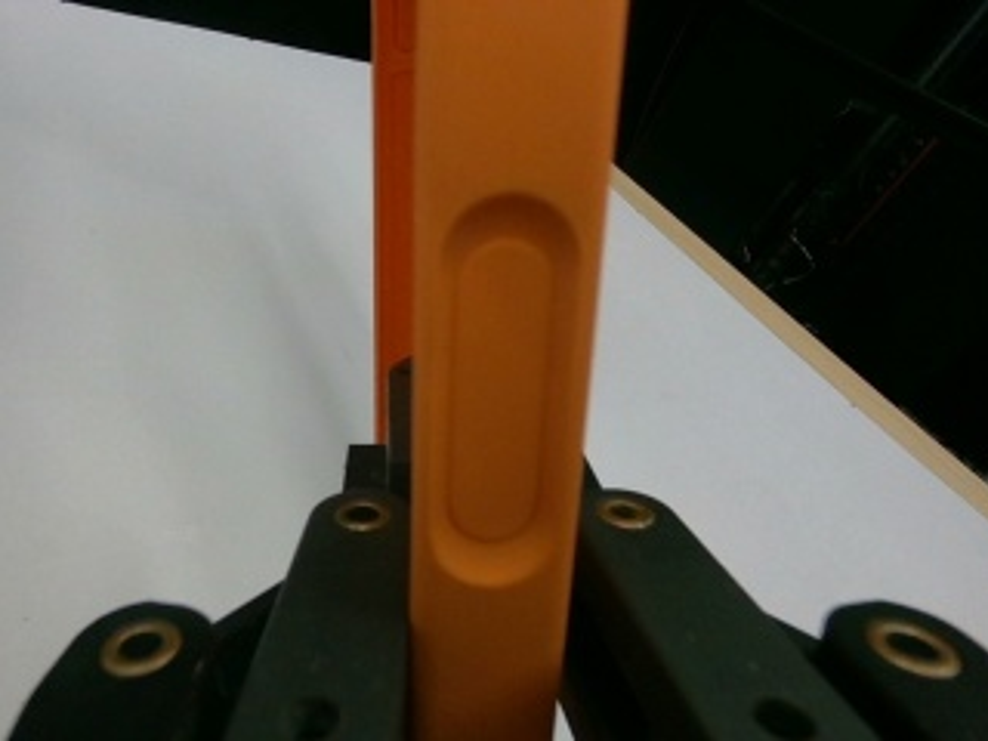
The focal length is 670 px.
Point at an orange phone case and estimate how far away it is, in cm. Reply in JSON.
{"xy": [517, 57], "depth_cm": 4.1}
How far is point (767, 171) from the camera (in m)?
1.45
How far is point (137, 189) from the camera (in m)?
0.30
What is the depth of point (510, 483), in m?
0.05
